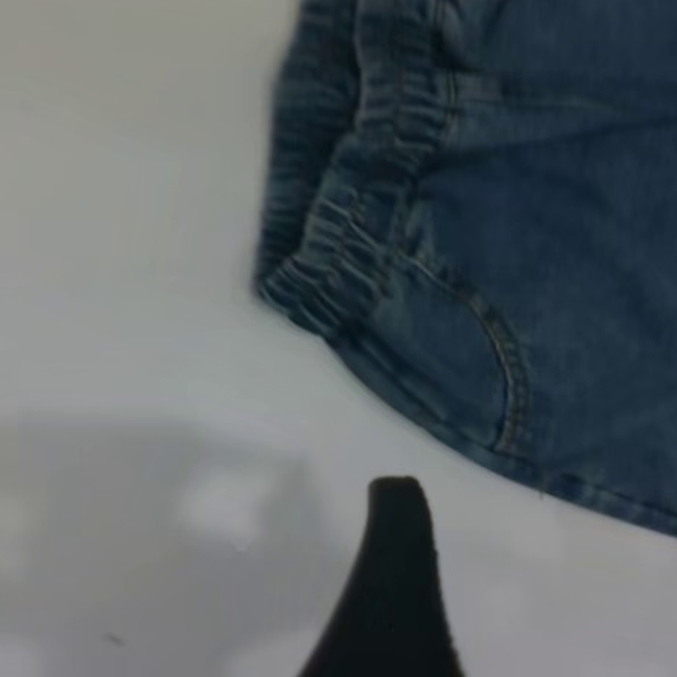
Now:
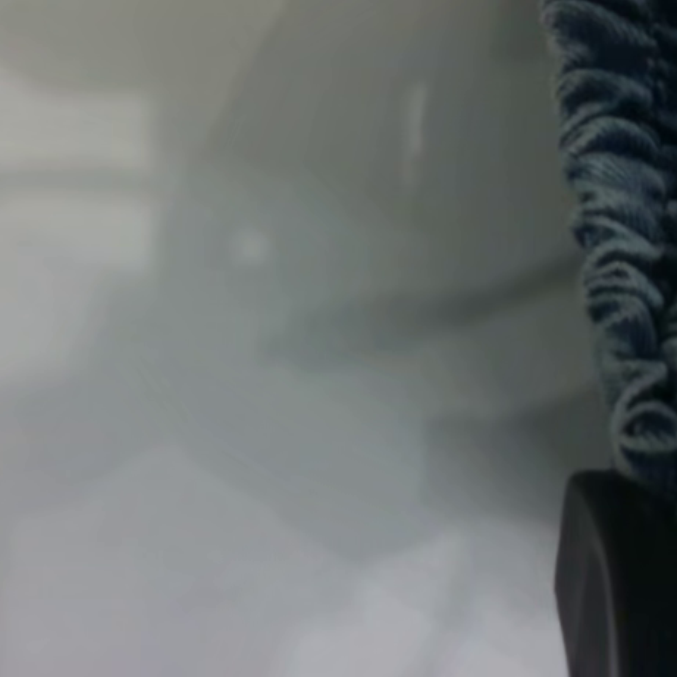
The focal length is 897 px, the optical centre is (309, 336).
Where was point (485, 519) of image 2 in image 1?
[284, 356]
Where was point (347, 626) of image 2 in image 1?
[225, 403]
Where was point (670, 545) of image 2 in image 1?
on the gripper
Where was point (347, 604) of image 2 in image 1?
[225, 393]
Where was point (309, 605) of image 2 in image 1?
[207, 393]
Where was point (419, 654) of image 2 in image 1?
[259, 417]
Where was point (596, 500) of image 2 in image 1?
on the gripper
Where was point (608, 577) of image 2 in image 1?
on the gripper
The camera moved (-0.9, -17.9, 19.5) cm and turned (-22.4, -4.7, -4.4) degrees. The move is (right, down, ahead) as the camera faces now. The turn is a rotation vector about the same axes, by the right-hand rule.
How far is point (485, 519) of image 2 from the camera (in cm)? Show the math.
In image 1: (284, 356)
Lens distortion: small
With the camera's turn undone = (284, 356) rotated by (22.4, 4.7, 4.4) degrees = (372, -10)
Parallax in y = -10 - 519 = -529 px
Pixels from centre = -10 - 336 = -346 px
Depth = (focal length * move down - pixels from centre * move ahead) / parallax = (897 * (-17.9) - (-346) * 19.5) / (-529) = (-16056.3 - (-6747)) / (-529) = -9309.3 / (-529) = 17.6 cm
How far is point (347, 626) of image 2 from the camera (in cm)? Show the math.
In image 1: (225, 403)
Lens distortion: small
With the camera's turn undone = (225, 403) rotated by (22.4, 4.7, 4.4) degrees = (306, 39)
Parallax in y = 39 - 626 = -587 px
Pixels from centre = 39 - 336 = -297 px
Depth = (focal length * move down - pixels from centre * move ahead) / parallax = (897 * (-17.9) - (-297) * 19.5) / (-587) = (-16056.3 - (-5791.5)) / (-587) = -10264.8 / (-587) = 17.5 cm
